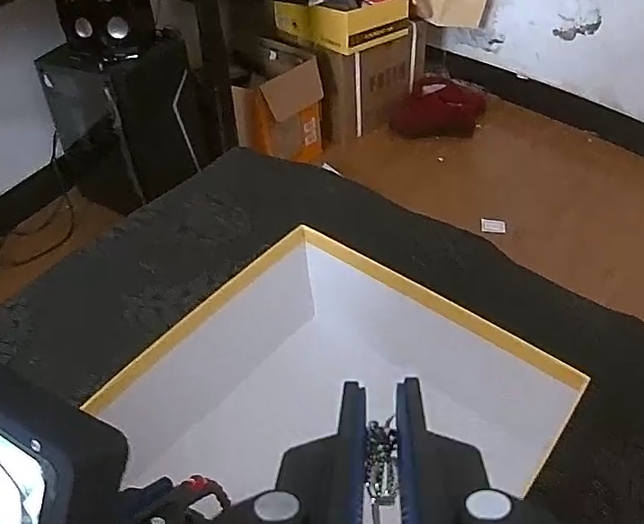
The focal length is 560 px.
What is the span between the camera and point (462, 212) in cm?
127.9

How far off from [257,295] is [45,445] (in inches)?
10.78

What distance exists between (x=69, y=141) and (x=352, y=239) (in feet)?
3.289

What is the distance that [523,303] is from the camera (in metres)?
0.498

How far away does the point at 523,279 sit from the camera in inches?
20.51

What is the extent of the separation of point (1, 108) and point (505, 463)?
1.345m

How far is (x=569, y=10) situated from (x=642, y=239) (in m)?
0.687

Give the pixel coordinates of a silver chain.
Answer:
(381, 467)

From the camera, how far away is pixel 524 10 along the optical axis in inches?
56.19

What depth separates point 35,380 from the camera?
46.8 cm

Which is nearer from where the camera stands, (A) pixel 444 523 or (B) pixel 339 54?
(A) pixel 444 523

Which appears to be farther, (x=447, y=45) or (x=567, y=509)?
(x=447, y=45)

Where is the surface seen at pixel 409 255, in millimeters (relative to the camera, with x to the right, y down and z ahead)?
(89, -7, 557)

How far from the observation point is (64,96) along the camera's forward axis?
114.5 centimetres

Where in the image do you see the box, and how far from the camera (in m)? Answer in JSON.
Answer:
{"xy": [236, 305], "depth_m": 0.406}

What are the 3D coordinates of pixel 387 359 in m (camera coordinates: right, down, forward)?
(0.054, 0.082, 0.455)

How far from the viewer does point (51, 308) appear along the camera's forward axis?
53.1 centimetres

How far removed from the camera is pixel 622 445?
38.1 centimetres

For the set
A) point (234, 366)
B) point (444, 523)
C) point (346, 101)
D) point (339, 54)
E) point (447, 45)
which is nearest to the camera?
point (444, 523)
